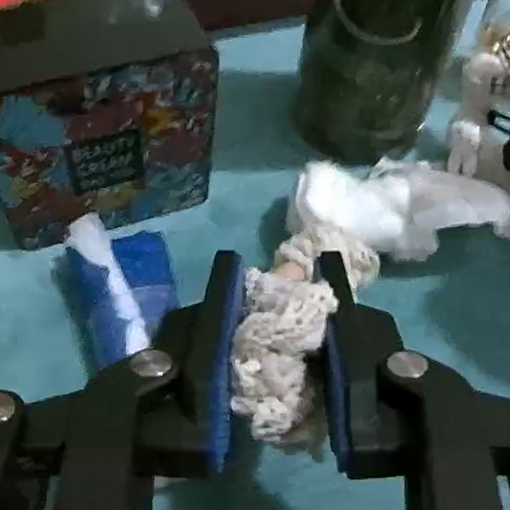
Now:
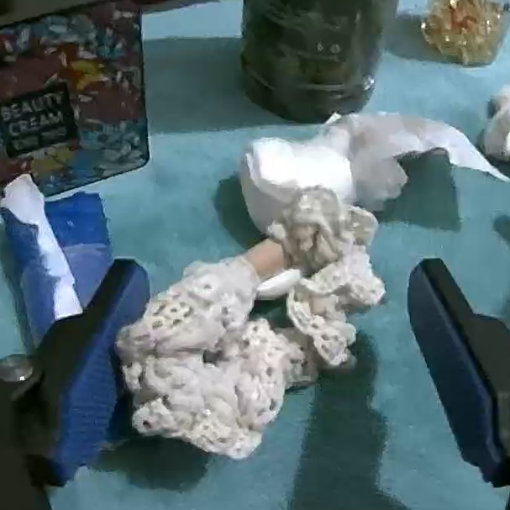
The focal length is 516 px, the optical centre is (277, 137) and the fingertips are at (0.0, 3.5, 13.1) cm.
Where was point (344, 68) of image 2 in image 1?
[399, 117]
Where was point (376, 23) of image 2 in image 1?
[433, 74]
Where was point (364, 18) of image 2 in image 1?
[423, 73]
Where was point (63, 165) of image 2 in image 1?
[125, 203]
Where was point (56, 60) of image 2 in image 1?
[133, 107]
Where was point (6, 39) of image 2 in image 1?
[85, 86]
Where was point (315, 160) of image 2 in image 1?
[364, 205]
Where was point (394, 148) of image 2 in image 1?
[451, 217]
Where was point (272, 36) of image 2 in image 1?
[333, 83]
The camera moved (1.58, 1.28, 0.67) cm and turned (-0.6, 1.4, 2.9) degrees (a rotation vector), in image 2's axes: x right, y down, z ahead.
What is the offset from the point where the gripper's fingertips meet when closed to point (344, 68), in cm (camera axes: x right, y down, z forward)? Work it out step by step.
In image 1: (399, 117)
Lens distortion: small
Corrected for the turn = (399, 117) rotated by (0.6, -1.4, -2.9) degrees = (385, 106)
Parallax in x = 385 - 344 = 41 px
Pixels from centre = 385 - 277 = 108 px
Depth = (focal length * move right - pixels from centre * move ahead) / parallax = (516 * 1.58 - 108 * 0.67) / 41 = (815.28 - 72.36) / 41 = 742.92 / 41 = 18.1 cm
Right of the camera = (x - centre x) * depth / focal length = (344 - 277) * 18.1 / 516 = 2.4 cm
Down from the camera = (y - centre y) * depth / focal length = (68 - 137) * 18.1 / 516 = -2.4 cm
Offset = (right, down, depth) - fingertips = (2.4, -2.4, 18.1) - (0.0, 3.5, 13.1) = (2.4, -5.9, 5.0) cm
Between the fingers? no
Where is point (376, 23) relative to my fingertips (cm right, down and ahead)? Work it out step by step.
In image 1: (433, 74)
Lens distortion: small
Corrected for the turn = (433, 74) rotated by (0.6, -1.4, -2.9) degrees = (416, 62)
Parallax in x = 416 - 376 = 40 px
Pixels from centre = 416 - 277 = 139 px
Depth = (focal length * move right - pixels from centre * move ahead) / parallax = (516 * 1.58 - 139 * 0.67) / 40 = (815.28 - 93.13) / 40 = 722.15 / 40 = 18.1 cm
Right of the camera: about 3.6 cm
Down from the camera: about -4.1 cm
Offset = (right, down, depth) - fingertips = (3.6, -4.1, 18.1) - (0.0, 3.5, 13.1) = (3.6, -7.6, 5.0) cm
Between the fingers? no
